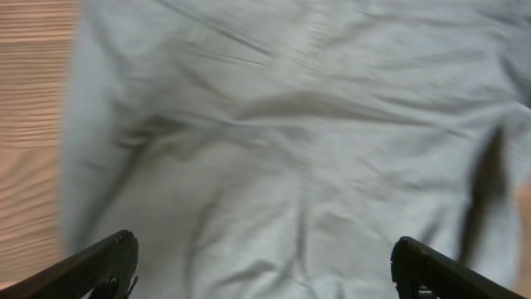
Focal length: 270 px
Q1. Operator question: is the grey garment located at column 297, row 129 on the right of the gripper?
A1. Yes.

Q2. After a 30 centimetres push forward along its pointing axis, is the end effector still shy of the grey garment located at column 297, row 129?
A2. No.

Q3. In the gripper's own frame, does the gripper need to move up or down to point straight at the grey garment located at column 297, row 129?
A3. Down.

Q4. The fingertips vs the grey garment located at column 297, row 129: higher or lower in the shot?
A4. Lower.

